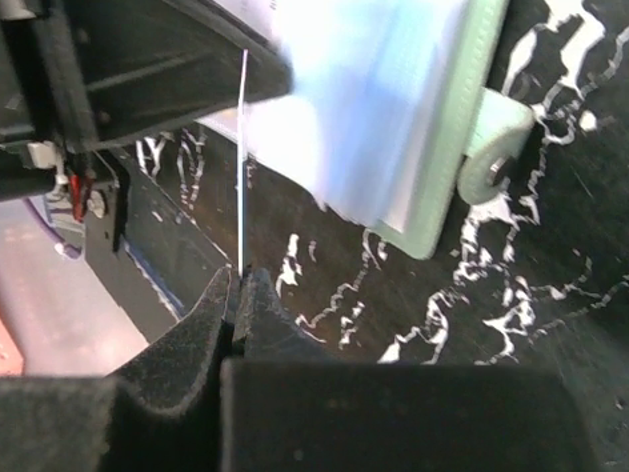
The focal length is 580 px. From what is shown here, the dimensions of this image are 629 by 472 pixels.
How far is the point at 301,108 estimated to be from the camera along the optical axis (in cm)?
22.3

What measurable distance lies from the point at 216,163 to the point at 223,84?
8.5cm

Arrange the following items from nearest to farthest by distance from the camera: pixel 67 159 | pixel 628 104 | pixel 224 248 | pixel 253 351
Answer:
pixel 253 351, pixel 628 104, pixel 224 248, pixel 67 159

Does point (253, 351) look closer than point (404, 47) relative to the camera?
Yes

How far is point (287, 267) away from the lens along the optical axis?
27.1 centimetres

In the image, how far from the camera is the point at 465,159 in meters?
0.181

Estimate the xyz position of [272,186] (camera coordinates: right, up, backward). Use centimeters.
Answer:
(-2.0, 2.3, -26.5)

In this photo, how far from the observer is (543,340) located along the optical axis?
0.610 ft

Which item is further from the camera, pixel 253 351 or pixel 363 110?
pixel 363 110

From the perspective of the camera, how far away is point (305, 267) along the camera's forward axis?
26.1cm

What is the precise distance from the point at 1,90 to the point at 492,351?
0.583 ft

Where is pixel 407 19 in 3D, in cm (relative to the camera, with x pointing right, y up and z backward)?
(2.8, 6.7, -17.8)

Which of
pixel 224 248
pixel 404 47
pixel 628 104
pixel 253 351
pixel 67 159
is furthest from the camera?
pixel 67 159

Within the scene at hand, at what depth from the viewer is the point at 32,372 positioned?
0.690 m

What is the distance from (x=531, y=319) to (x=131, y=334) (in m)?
0.321

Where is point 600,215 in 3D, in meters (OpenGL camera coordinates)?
(0.078, 0.006, -0.164)

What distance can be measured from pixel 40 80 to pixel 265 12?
0.091 meters

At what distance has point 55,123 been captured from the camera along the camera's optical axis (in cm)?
18.4

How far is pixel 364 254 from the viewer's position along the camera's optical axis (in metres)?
0.233

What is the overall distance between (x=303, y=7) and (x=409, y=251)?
3.80 inches

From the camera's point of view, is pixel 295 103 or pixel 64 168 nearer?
pixel 295 103

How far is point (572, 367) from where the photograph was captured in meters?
0.181
